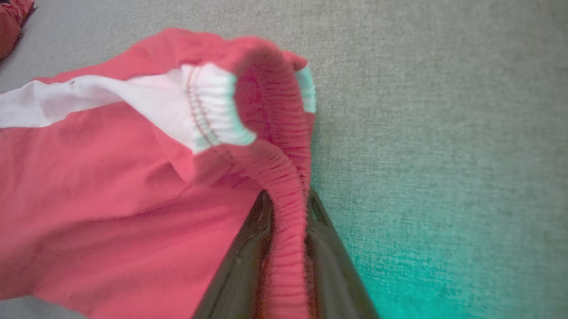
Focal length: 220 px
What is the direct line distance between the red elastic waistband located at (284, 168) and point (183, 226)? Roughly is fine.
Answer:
6 cm
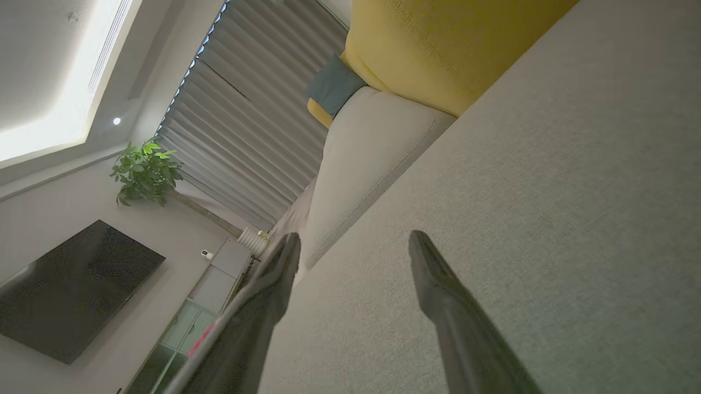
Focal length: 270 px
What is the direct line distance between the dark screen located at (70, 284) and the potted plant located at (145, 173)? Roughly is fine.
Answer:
149 cm
